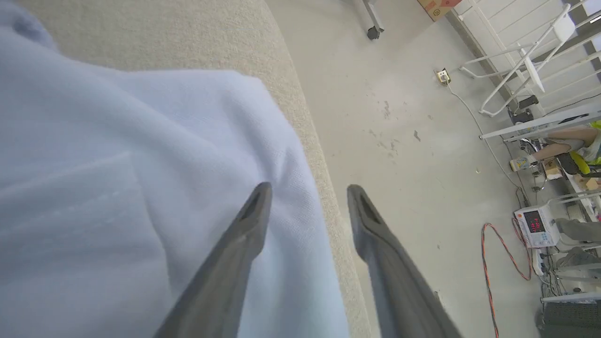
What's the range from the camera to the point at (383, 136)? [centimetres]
109.7

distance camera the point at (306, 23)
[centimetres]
98.4

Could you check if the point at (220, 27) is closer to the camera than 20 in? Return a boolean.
true

